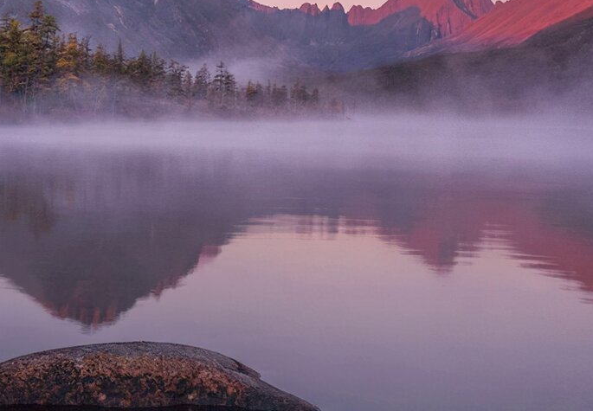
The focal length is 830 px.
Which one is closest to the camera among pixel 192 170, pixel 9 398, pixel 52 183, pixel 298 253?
pixel 9 398

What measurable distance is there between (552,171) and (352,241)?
4844 centimetres

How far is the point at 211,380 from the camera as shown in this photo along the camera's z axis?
11.8 m

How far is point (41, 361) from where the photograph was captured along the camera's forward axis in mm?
11487

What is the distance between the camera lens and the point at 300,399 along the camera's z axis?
12119 millimetres

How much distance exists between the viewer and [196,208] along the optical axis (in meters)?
37.4

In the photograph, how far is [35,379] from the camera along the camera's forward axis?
37.0 feet

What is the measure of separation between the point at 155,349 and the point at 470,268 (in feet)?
48.0

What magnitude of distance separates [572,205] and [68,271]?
30680mm

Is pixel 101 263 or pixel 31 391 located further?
pixel 101 263

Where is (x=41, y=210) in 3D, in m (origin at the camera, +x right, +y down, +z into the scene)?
(-10.76, 0.23, 34.35)

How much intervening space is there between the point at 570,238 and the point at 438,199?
13491mm

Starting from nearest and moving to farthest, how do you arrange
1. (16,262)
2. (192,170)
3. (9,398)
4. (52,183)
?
(9,398) < (16,262) < (52,183) < (192,170)

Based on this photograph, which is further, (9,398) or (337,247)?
(337,247)

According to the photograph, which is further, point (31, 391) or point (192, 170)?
point (192, 170)

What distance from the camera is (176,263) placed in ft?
77.8

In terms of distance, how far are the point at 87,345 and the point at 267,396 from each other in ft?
8.91

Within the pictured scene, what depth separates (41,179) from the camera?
49.1 metres

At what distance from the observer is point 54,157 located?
7149cm

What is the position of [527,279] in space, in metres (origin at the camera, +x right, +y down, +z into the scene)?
(6.18, 2.00, 23.25)

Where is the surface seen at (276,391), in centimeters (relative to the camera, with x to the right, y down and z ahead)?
(-29, 265, 1198)

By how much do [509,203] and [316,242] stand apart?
1860cm

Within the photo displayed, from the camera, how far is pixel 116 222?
31.8 meters
